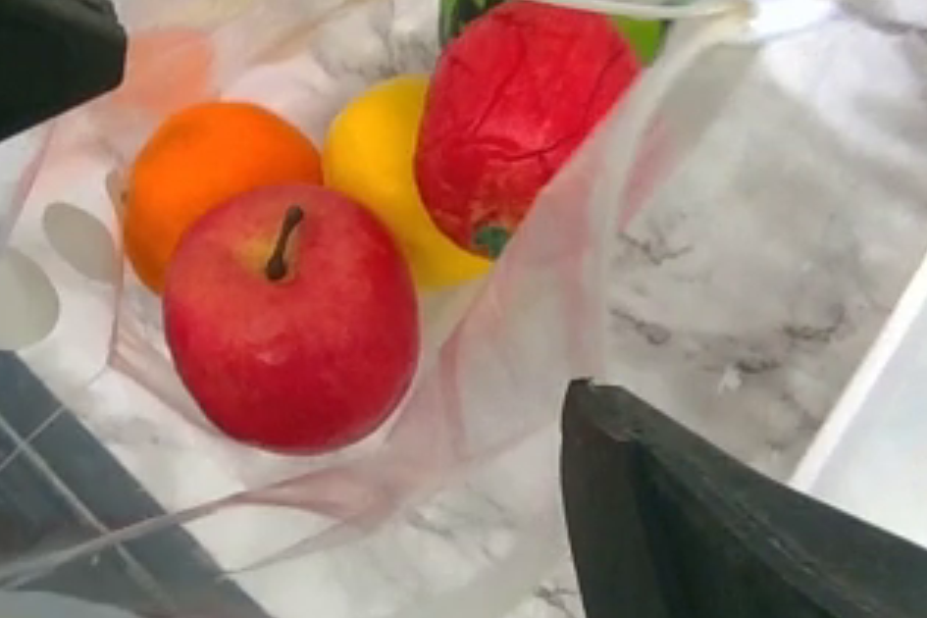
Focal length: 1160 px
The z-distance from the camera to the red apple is three hundred eight millimetres.
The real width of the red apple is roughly sixty-nine millimetres.
